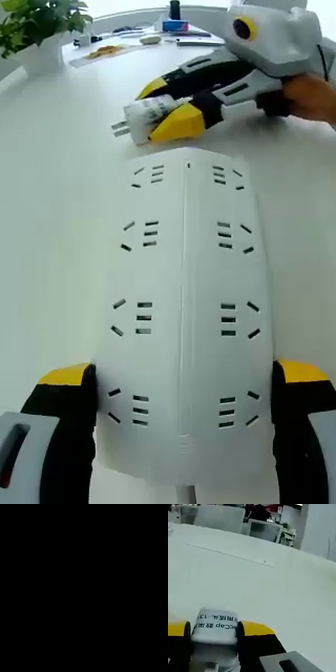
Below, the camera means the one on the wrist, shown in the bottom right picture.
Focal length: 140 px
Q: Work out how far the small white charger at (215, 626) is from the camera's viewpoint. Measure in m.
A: Roughly 0.10 meters from the viewpoint.
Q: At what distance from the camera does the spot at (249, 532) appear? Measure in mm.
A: Close to 1540 millimeters.
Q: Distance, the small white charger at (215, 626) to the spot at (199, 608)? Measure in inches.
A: Close to 3 inches.
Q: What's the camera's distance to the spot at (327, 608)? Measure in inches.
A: 10 inches, roughly.
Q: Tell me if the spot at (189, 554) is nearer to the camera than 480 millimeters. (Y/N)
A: Y
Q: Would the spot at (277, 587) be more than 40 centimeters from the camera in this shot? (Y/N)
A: N
